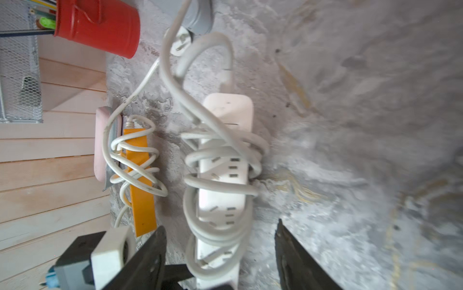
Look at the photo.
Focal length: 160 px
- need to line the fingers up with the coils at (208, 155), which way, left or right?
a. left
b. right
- a
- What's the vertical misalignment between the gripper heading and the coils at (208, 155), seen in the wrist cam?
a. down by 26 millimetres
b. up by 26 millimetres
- b
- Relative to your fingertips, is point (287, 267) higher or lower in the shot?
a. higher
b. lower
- b
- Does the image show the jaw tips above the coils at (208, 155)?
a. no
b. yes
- a
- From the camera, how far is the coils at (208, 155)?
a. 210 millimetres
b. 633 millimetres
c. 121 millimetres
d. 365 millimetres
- c
